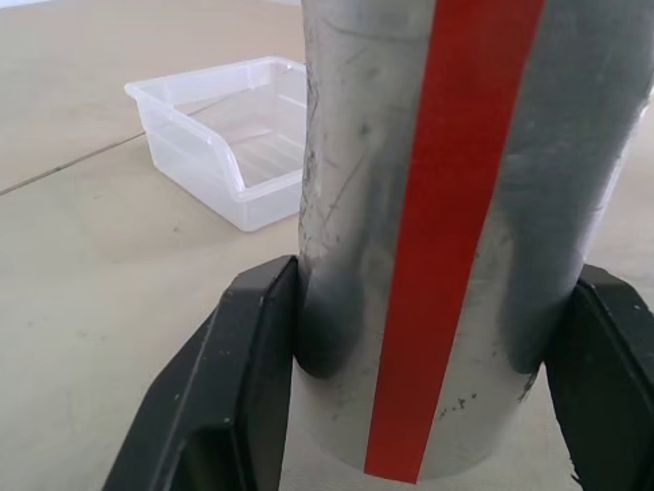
> What's the depth to point (331,131)? Give it in centimeters.
approximately 6.7 cm
> please estimate depth for the jar at (470,189)
Give it in centimeters.
approximately 6.3 cm
> Find the depth of point (453,155). Give it in centimeters.
approximately 6.1 cm
> Tell me how far into the scene point (337,102) sits, measured from the camera. Give it in centimeters.
approximately 6.5 cm
> In terms of depth, which comes first from the camera: point (592,151) or point (411,431)?
point (592,151)
> Compute the norm of the vector from the jar at (470,189) to point (331,131). Give it in centimeters.
approximately 1.9 cm
> depth from camera for point (360,324)
Give it in centimeters.
approximately 7.7 cm
